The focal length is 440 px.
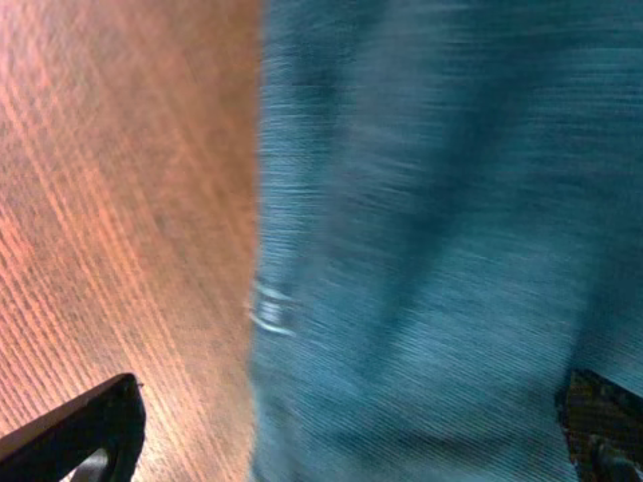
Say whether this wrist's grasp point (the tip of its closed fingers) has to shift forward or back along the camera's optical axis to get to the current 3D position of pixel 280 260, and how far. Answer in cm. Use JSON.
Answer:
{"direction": "forward", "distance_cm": 3.6}

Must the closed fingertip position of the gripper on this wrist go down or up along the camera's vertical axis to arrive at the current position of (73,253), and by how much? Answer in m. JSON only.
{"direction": "up", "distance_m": 0.030}

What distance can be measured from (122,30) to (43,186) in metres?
0.047

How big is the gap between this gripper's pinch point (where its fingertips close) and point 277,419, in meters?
0.061

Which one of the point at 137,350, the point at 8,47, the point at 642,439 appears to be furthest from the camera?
the point at 137,350

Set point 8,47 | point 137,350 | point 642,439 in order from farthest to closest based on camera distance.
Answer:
point 137,350
point 8,47
point 642,439

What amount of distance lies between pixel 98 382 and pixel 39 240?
0.158 ft

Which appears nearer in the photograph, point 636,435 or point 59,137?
point 636,435

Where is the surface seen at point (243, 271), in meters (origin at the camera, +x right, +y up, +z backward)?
(-0.024, -0.009, -0.137)

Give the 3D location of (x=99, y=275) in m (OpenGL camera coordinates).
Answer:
(-0.065, -0.010, -0.133)

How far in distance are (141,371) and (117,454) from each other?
0.187ft

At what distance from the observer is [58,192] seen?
0.125 m

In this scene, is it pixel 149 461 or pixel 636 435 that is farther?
pixel 149 461

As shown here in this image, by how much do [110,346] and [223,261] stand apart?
45 millimetres

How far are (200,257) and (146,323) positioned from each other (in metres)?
0.027

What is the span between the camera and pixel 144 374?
144 mm

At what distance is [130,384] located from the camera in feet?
0.311

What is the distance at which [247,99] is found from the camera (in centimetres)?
12.2

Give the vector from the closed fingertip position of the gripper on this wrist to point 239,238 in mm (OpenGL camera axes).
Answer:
(-32, 35, -39)

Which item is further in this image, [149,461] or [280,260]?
[149,461]

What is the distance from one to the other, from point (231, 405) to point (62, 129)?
0.323ft

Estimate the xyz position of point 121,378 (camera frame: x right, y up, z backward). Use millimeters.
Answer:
(-41, -28, -93)

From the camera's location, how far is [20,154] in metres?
0.121

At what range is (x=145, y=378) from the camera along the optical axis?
0.473 ft

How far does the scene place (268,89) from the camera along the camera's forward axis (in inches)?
4.74

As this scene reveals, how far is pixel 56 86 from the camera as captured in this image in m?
0.117

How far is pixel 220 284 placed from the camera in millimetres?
137
